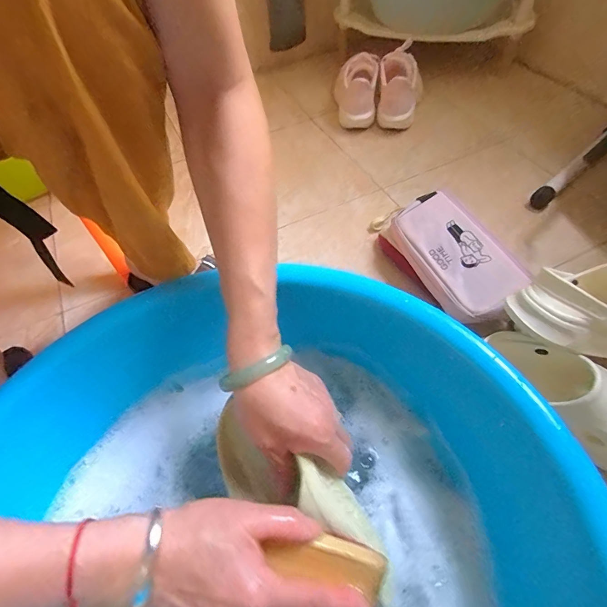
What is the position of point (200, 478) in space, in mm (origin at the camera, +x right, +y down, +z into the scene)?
(-104, 176, 359)

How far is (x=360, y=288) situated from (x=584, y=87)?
0.876 m

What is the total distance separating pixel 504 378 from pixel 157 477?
341mm

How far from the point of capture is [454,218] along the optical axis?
527 millimetres

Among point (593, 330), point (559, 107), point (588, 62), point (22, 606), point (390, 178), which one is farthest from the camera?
point (559, 107)

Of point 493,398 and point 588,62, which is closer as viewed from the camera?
point 493,398

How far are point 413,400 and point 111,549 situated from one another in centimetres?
28.6

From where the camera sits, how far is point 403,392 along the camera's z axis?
0.383m

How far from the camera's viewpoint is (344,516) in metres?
0.292

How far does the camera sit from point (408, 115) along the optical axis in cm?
76.8

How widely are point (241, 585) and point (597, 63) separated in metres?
1.092

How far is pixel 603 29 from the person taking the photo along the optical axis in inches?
28.69

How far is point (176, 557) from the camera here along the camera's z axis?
22.6cm

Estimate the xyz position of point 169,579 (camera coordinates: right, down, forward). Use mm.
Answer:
(-83, 171, 222)

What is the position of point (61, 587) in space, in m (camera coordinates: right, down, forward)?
(-0.137, 0.161, 0.202)

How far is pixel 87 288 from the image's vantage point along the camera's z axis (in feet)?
1.972

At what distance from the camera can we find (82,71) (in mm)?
193

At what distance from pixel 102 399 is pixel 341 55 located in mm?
1007

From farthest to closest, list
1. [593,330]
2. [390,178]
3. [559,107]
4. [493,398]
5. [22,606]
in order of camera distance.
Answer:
[559,107], [390,178], [593,330], [493,398], [22,606]

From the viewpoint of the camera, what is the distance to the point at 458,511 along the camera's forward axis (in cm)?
33.4

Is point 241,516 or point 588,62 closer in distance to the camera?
point 241,516

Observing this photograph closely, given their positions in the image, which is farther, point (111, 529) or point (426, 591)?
point (426, 591)

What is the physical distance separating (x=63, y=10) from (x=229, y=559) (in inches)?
12.37
